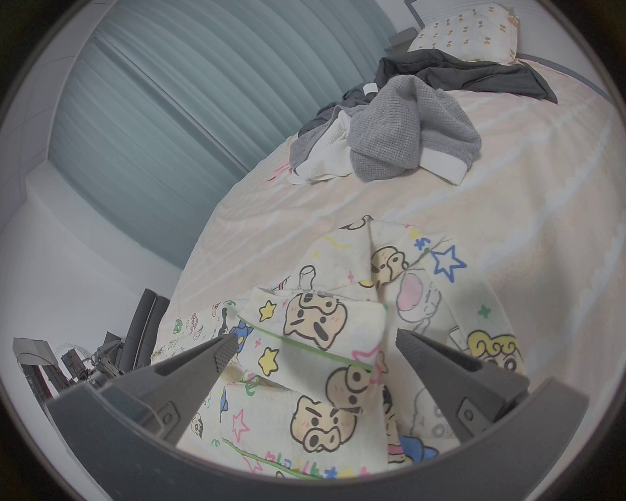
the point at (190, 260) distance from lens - 0.767 meters
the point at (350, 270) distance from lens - 0.125 meters
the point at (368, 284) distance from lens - 0.114 meters
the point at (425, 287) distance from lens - 0.107 meters
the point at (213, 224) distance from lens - 0.801 meters
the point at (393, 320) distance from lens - 0.110 meters
